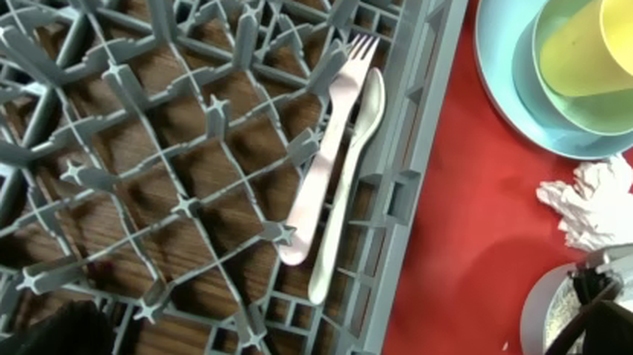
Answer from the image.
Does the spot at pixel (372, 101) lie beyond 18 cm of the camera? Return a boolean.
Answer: True
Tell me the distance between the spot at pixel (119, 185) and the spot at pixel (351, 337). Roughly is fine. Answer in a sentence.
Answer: distance from the spot at pixel (119, 185) to the spot at pixel (351, 337) is roughly 18 cm
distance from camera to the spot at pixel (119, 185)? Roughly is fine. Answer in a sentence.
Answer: The distance between the lens and the spot at pixel (119, 185) is 33 cm.
